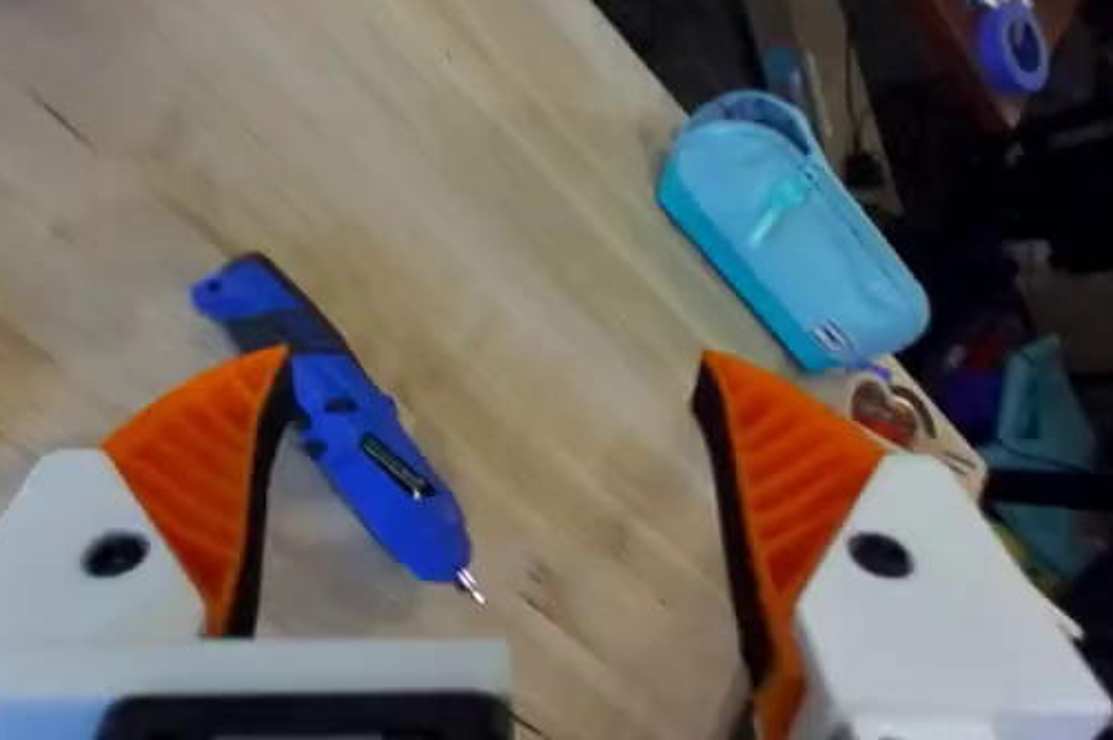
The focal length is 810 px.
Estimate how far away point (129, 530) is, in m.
0.13
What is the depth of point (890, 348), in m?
0.62
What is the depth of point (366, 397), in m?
0.43
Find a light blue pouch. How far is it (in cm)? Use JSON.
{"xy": [792, 233], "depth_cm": 57.6}
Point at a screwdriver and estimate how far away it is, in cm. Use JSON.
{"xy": [342, 442], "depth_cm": 41.8}
